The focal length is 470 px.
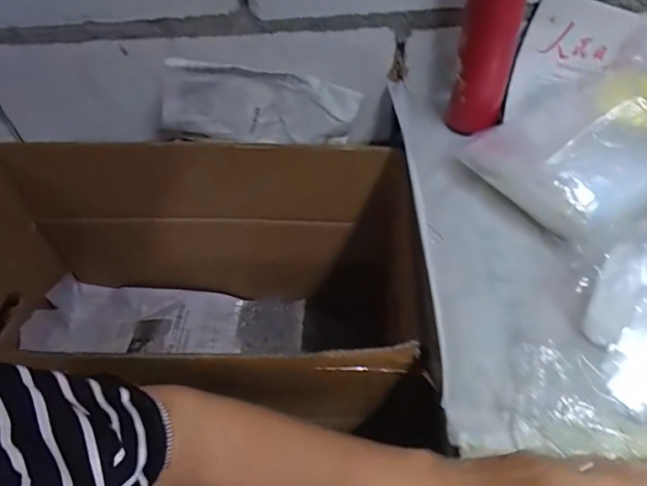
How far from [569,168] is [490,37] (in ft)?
0.608

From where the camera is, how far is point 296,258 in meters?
0.877

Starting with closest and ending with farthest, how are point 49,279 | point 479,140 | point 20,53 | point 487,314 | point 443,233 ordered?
point 487,314, point 443,233, point 479,140, point 20,53, point 49,279

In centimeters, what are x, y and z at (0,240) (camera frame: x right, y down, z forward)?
(-54.5, -0.5, 80.1)

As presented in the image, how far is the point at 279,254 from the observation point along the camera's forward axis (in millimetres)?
872

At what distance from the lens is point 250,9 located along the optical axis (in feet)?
2.167

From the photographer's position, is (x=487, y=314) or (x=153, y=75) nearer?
(x=487, y=314)

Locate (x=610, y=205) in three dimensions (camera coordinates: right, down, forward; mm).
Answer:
(287, -37, 475)

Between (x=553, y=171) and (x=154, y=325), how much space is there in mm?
720

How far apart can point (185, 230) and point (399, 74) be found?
42.5 cm

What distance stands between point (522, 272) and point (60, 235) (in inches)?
28.38

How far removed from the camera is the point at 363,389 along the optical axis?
0.484m

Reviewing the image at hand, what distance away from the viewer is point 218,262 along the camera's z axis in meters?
0.891

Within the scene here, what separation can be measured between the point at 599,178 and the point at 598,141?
3.7 cm

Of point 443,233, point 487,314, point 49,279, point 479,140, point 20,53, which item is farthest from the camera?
point 49,279

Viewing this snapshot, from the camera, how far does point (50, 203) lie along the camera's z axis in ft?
2.401

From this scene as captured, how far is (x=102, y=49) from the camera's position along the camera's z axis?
25.53 inches

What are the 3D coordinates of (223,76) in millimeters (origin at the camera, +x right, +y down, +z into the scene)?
(-134, -222, 632)

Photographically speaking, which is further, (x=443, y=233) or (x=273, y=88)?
(x=273, y=88)

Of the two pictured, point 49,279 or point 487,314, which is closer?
point 487,314

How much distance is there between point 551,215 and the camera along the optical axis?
48.6cm

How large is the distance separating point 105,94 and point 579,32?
2.318 feet

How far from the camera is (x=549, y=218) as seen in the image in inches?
19.20
